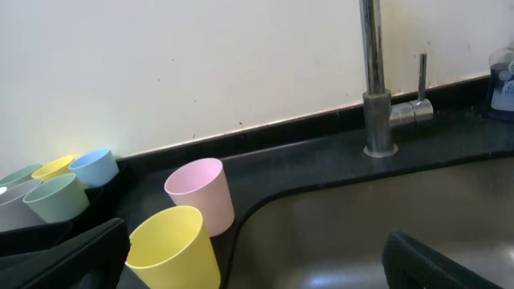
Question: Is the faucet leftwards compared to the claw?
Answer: no

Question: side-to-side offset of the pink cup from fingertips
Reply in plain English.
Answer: Something like 3 inches to the left.

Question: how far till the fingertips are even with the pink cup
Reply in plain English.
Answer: 7 inches more.

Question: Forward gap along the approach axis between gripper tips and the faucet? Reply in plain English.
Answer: About 11 inches.

